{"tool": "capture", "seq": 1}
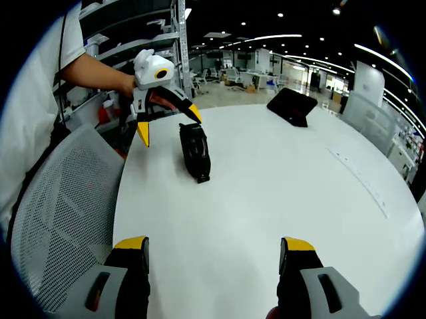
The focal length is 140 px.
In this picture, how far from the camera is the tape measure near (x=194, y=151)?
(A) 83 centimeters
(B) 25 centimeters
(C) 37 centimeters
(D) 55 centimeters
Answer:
(B) 25 centimeters
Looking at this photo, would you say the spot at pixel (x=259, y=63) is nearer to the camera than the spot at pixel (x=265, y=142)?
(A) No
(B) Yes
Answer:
(A) No
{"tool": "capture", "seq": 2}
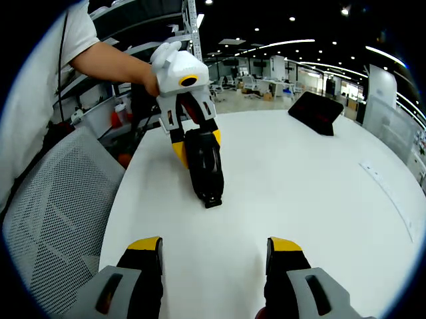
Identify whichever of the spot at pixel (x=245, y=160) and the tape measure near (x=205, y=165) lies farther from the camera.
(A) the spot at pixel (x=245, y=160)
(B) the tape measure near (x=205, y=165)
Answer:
(A) the spot at pixel (x=245, y=160)
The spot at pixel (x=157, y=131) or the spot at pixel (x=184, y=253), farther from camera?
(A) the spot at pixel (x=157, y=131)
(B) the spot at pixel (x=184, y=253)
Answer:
(A) the spot at pixel (x=157, y=131)
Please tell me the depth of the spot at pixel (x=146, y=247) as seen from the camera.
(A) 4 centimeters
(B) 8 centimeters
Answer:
(B) 8 centimeters
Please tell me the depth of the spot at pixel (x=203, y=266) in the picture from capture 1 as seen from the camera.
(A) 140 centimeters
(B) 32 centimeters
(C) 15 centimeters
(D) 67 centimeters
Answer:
(C) 15 centimeters
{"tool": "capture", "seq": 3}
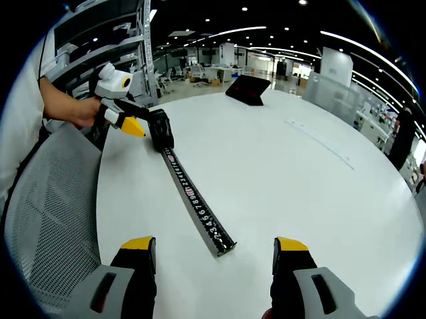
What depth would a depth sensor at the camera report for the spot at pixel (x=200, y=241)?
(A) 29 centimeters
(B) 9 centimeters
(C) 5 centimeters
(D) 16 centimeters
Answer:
(D) 16 centimeters
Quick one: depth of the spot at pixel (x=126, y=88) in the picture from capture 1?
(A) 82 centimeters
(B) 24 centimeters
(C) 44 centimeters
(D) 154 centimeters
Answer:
(B) 24 centimeters
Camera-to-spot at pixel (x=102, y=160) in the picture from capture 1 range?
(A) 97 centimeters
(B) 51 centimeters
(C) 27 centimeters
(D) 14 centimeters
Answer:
(C) 27 centimeters
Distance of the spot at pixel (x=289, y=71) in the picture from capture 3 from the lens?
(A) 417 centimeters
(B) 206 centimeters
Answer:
(A) 417 centimeters
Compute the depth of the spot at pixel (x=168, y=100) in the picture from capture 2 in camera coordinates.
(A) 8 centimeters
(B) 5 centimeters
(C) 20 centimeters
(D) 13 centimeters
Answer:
(C) 20 centimeters
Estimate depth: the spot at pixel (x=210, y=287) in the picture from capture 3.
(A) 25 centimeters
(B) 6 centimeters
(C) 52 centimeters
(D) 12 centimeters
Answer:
(D) 12 centimeters
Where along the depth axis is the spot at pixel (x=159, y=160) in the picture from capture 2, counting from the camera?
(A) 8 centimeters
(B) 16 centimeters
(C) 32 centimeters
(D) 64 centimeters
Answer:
(C) 32 centimeters
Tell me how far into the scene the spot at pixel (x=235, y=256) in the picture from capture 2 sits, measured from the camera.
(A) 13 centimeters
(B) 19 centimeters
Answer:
(A) 13 centimeters
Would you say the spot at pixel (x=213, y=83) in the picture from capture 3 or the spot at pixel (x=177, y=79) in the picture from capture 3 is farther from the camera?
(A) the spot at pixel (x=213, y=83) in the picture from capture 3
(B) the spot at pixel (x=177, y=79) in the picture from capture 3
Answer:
(B) the spot at pixel (x=177, y=79) in the picture from capture 3
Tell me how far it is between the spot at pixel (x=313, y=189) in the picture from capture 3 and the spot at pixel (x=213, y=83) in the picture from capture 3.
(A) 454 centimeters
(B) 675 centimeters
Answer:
(A) 454 centimeters
